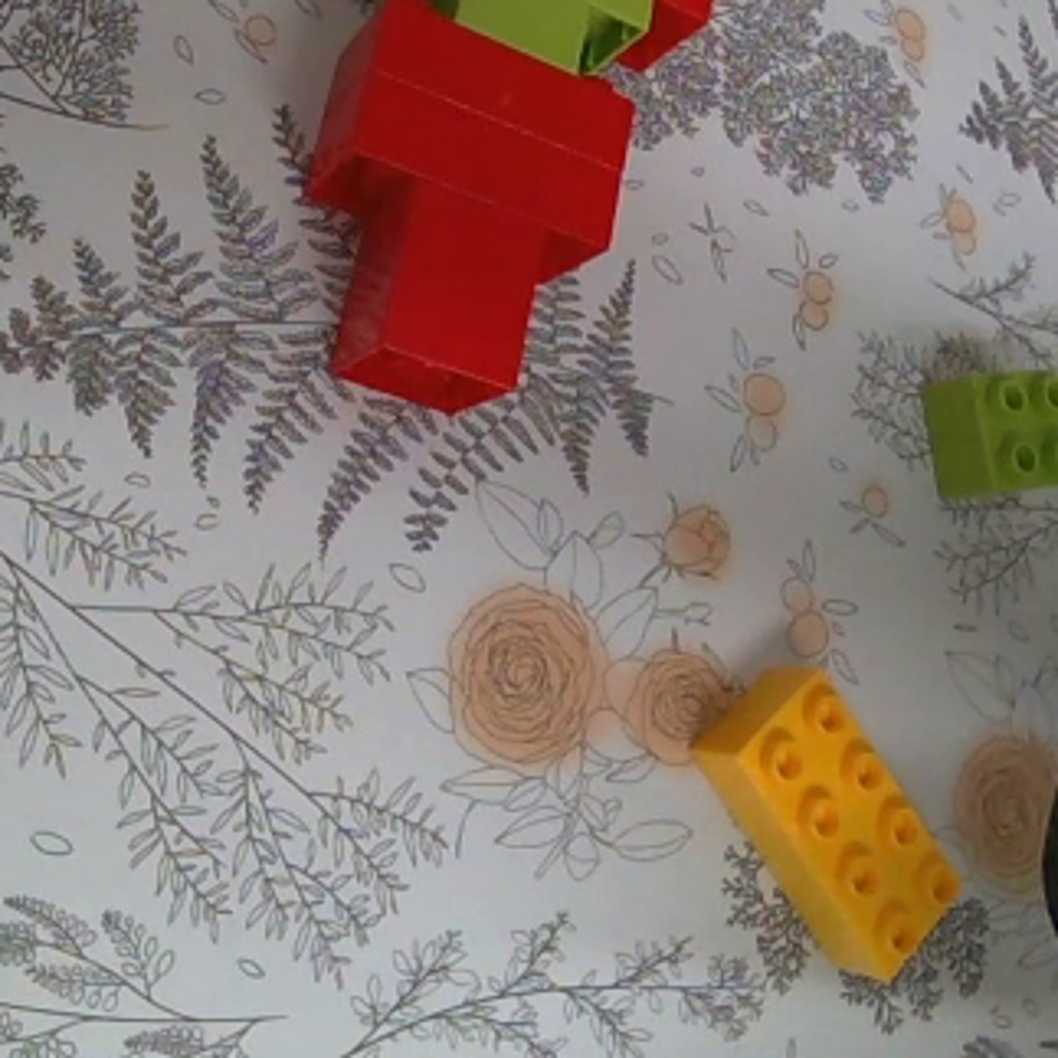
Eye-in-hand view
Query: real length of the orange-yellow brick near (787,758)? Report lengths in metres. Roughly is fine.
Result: Estimated 0.07 metres.
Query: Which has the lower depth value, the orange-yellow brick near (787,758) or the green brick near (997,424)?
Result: I'd say the orange-yellow brick.
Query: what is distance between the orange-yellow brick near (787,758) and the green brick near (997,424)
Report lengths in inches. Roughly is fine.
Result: Just about 4 inches.
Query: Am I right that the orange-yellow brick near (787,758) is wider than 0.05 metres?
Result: no
